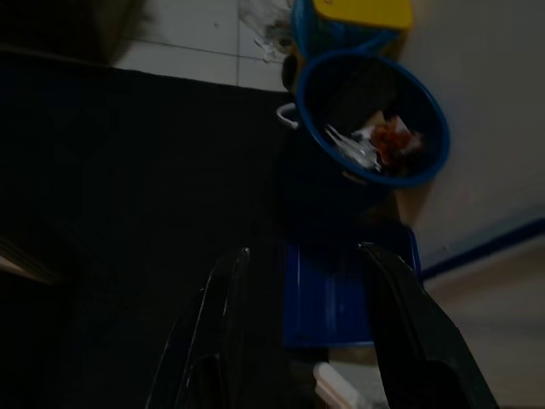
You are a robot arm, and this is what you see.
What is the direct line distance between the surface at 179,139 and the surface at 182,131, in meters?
roughly 0.026 m
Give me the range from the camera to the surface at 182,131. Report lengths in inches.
Estimated at 36.7 in.
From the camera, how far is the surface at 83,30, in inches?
I'd estimate 34.2 in.
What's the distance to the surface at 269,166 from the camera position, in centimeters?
Depth: 94.7 cm.
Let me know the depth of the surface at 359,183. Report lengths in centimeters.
65.4 cm, roughly.
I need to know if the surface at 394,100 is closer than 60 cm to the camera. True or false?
false
